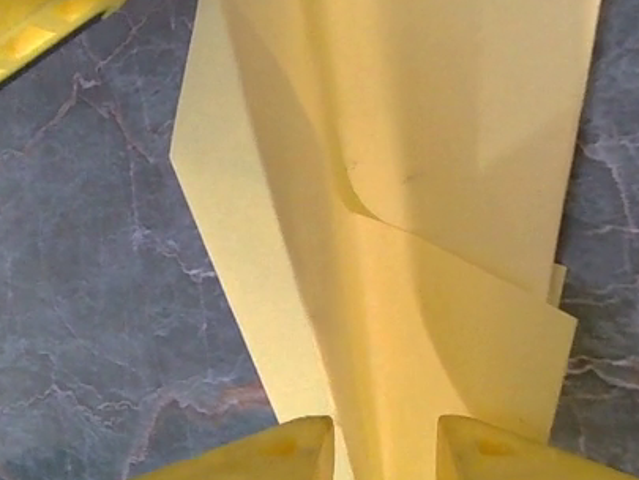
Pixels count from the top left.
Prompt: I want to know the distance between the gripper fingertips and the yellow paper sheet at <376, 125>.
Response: 5.4 cm

